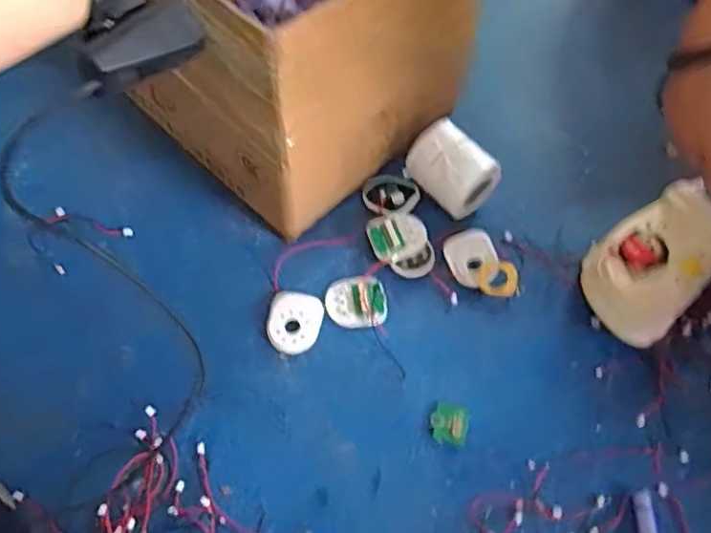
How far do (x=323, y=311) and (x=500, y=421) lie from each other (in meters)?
0.195

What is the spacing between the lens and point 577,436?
550mm

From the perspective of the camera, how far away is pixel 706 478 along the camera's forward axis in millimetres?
533

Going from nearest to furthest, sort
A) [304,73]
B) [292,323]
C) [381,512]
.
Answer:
1. [304,73]
2. [381,512]
3. [292,323]

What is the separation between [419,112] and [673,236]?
28.4 centimetres

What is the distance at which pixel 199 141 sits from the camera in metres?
0.630

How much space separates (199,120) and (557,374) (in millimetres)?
435

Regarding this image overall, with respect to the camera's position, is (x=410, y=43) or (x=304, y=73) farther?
(x=410, y=43)

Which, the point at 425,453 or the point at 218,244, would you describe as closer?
the point at 425,453

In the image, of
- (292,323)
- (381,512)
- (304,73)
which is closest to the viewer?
(304,73)

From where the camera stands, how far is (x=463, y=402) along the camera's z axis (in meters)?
0.565

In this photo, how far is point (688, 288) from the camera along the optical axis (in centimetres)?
56.7

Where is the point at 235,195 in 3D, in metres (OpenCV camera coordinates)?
(-0.125, -0.074, 0.639)

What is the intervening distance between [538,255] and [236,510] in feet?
1.284

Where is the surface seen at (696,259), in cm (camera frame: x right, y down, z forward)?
(31.6, -0.7, 55.9)

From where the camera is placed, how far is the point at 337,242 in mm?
627

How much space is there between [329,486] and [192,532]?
0.116 metres

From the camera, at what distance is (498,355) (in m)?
0.587

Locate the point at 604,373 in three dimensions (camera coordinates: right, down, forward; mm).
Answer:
(239, 103, 579)

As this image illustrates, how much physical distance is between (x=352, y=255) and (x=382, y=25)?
0.748 feet

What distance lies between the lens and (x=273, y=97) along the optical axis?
468mm

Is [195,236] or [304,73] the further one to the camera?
[195,236]

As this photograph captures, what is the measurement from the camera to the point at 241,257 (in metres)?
0.619
